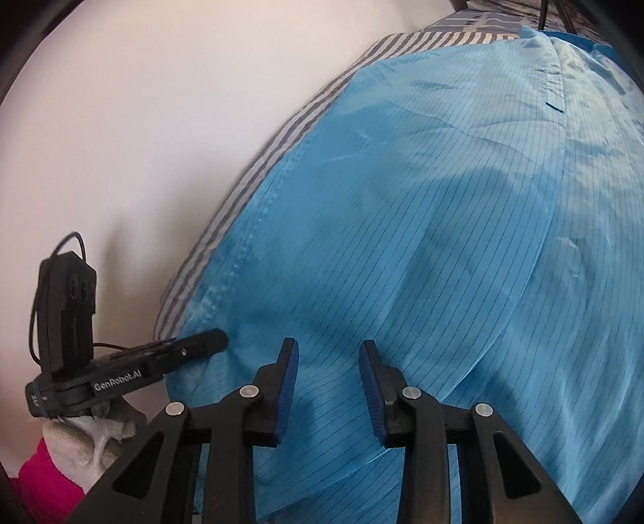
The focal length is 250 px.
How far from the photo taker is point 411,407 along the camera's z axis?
64 mm

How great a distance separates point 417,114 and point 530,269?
0.452 feet

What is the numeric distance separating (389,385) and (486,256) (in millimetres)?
63

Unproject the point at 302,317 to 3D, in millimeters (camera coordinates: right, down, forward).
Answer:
(-12, 21, 131)

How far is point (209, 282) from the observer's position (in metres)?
0.180

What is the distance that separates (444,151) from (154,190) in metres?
0.379

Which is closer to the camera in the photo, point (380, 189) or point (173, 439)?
point (173, 439)

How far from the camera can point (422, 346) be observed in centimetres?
8.9

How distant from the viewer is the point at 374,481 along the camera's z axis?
8.5cm

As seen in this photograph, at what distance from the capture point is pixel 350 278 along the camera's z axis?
4.68 inches

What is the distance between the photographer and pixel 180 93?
0.254 m

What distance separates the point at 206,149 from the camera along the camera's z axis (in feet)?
1.014

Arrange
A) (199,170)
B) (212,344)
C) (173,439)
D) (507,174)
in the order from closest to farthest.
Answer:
(173,439) → (507,174) → (212,344) → (199,170)

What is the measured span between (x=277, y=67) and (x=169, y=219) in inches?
12.73

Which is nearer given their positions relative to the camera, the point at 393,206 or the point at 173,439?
the point at 173,439

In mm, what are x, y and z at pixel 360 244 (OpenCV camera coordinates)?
(17, -17, 124)

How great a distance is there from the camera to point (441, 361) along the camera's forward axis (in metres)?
0.082
